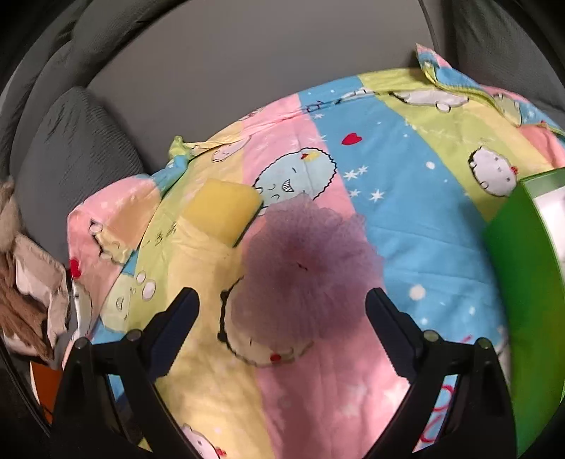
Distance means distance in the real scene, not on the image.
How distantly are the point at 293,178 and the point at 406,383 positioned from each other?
0.235 metres

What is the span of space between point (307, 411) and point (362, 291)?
106mm

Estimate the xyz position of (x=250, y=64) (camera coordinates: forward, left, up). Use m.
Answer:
(0.312, 0.062, 0.307)

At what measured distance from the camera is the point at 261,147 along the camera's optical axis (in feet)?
1.038

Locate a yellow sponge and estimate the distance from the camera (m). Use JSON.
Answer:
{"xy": [222, 210], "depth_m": 0.225}

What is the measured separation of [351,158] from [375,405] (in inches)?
9.58

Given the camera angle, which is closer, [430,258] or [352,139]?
[430,258]

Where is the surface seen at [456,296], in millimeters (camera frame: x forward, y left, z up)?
(120, -131, -51)

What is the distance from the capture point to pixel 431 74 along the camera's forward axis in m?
0.226

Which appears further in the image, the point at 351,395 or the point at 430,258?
the point at 430,258

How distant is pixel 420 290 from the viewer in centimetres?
13.7

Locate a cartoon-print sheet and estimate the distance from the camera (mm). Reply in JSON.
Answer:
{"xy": [406, 219], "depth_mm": 170}

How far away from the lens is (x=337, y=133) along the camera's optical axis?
26.5 cm

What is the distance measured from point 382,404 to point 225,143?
0.433 m

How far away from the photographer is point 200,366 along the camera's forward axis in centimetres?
17.1

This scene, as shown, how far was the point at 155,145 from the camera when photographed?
0.405m

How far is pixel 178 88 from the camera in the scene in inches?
12.81

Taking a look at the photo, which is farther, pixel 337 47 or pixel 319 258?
pixel 337 47

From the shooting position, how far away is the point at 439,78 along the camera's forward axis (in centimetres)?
22.4
